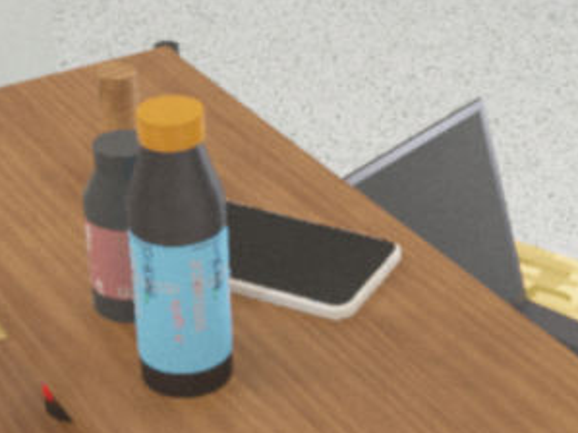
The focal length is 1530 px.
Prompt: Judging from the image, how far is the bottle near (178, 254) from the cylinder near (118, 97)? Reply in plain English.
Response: The distance separating the bottle near (178, 254) and the cylinder near (118, 97) is roughly 269 mm.

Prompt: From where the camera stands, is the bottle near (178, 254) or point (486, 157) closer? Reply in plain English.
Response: Comparing the bottle near (178, 254) with point (486, 157), the nearer to the camera is the bottle near (178, 254).

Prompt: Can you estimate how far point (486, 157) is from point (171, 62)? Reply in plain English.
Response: As the crow flies, point (171, 62) to point (486, 157) is 490 mm.

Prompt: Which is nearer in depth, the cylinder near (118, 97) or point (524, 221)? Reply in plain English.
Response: Between the cylinder near (118, 97) and point (524, 221), the lens is nearest to the cylinder near (118, 97).

